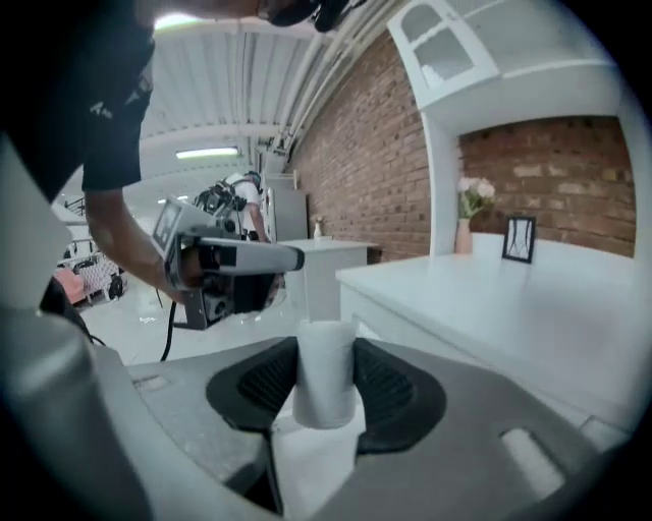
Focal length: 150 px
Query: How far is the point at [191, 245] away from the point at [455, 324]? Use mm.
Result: 295mm
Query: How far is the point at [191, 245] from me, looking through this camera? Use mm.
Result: 138mm
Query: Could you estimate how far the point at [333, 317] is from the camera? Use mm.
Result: 1105mm
